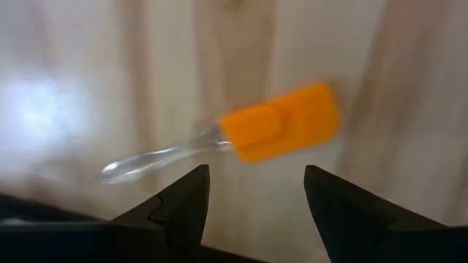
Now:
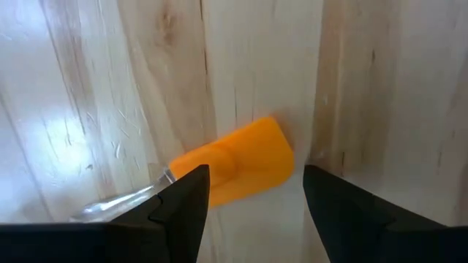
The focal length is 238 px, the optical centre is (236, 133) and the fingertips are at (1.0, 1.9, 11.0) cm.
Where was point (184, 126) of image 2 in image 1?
[238, 86]
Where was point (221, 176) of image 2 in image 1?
[272, 133]
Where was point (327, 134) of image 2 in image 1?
[368, 101]
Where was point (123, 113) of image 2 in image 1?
[177, 73]
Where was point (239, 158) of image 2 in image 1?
[290, 118]
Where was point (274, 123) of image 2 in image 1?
[325, 89]
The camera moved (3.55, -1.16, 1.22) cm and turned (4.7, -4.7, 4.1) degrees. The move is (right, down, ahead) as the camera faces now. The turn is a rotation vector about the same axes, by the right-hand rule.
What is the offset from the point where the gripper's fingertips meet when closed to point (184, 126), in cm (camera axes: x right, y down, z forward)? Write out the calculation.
Same point in image 1: (238, 86)
Lens distortion: small
With the camera's turn undone = (238, 86) rotated by (-4.7, 4.7, -4.1) degrees = (255, 105)
Disparity in x = 255 - 184 = 71 px
Pixels from centre = 255 - 236 = 19 px
Depth = (focal length * move right - pixels from centre * move ahead) / disparity = (238 * 3.55 - 19 * 1.22) / 71 = (844.9 - 23.18) / 71 = 821.72 / 71 = 11.6 cm
Right of the camera = (x - centre x) * depth / focal length = (184 - 236) * 11.6 / 238 = -2.5 cm
Down from the camera = (y - centre y) * depth / focal length = (126 - 133) * 11.6 / 238 = -0.3 cm
Offset = (right, down, depth) - fingertips = (-2.5, -0.3, 11.6) - (1.0, 1.9, 11.0) = (-3.5, -2.2, 0.6) cm
Between the fingers? no
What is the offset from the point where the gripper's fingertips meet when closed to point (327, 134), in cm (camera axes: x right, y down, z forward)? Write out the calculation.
Same point in image 1: (368, 101)
Lens distortion: small
With the camera's turn undone = (368, 101) rotated by (-4.7, 4.7, -4.1) degrees = (391, 109)
Disparity in x = 391 - 327 = 64 px
Pixels from centre = 391 - 236 = 155 px
Depth = (focal length * move right - pixels from centre * move ahead) / disparity = (238 * 3.55 - 155 * 1.22) / 64 = (844.9 - 189.1) / 64 = 655.8 / 64 = 10.2 cm
Right of the camera = (x - centre x) * depth / focal length = (327 - 236) * 10.2 / 238 = 3.9 cm
Down from the camera = (y - centre y) * depth / focal length = (134 - 133) * 10.2 / 238 = 0.0 cm
Offset = (right, down, depth) - fingertips = (3.9, 0.0, 10.2) - (1.0, 1.9, 11.0) = (2.9, -1.9, -0.8) cm
Between the fingers? no
